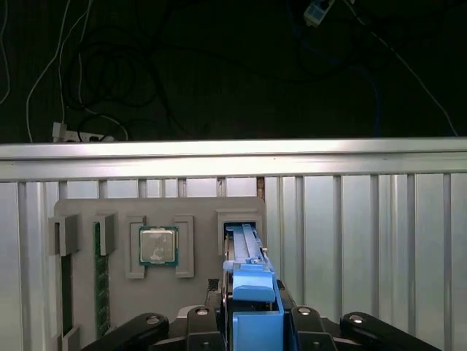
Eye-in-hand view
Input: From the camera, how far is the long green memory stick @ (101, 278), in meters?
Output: 0.265 m
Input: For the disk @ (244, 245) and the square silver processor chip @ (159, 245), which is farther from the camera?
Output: the square silver processor chip
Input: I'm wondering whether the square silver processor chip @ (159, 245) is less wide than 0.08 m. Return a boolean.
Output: true
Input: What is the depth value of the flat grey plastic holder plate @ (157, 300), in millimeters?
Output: 283 mm
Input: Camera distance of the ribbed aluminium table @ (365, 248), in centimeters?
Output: 29.9 cm
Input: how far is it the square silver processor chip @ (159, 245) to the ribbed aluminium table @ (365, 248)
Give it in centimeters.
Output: 20.9 cm
